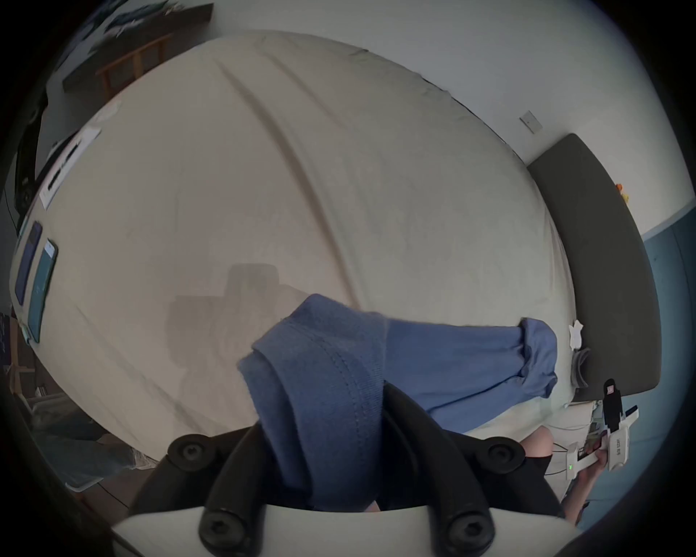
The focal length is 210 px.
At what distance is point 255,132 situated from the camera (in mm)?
252

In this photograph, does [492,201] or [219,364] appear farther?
[492,201]

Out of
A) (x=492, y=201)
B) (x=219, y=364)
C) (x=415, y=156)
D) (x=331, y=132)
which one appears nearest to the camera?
(x=219, y=364)

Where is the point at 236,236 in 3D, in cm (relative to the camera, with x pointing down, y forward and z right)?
(-4.7, 19.9, -12.1)

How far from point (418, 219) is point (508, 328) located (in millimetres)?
253

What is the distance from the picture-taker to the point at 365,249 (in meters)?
0.24

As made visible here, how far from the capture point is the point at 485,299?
290 millimetres

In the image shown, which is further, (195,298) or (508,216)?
(508,216)

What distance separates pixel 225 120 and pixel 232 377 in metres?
0.39

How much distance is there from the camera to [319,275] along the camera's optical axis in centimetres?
21.6

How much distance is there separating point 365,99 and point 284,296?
53.0 centimetres

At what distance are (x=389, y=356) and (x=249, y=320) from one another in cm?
14.9

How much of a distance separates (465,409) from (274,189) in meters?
0.39

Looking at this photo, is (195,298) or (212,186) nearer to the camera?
(195,298)

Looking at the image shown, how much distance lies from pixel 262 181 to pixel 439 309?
0.28m

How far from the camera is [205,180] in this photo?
20.4 cm

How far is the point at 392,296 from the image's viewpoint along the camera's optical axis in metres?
0.23

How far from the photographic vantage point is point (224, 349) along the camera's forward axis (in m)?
0.17

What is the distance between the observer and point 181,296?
0.16 m

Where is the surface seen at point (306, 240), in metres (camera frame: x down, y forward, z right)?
(-0.043, 0.223, -0.046)

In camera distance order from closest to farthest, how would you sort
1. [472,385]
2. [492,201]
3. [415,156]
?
[472,385]
[415,156]
[492,201]

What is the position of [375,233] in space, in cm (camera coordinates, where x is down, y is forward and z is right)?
(-5.9, 25.6, 3.4)

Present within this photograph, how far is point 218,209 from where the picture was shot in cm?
20.0
